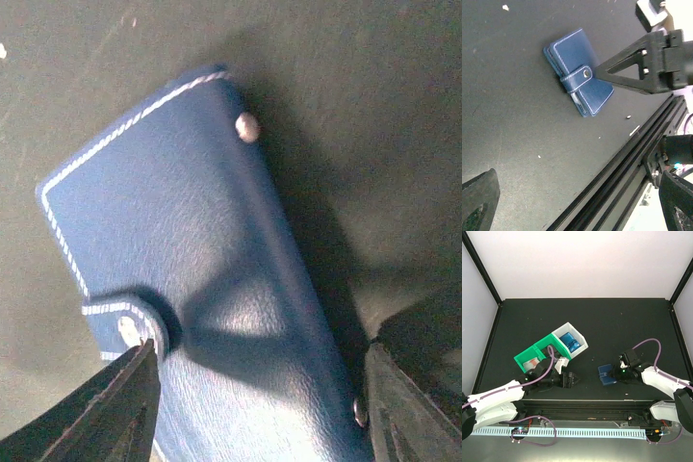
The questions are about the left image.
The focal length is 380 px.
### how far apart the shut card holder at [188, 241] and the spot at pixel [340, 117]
4.7 centimeters

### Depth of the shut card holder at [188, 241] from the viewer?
9.5 centimeters

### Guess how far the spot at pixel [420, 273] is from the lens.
8.3 centimeters

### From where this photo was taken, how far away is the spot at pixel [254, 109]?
9.4 centimeters

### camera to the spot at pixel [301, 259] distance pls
9.1 centimeters

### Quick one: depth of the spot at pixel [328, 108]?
8.5 centimeters

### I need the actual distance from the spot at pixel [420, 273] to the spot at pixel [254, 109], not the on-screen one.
5.6 centimeters

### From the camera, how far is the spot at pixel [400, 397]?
6.9 centimeters

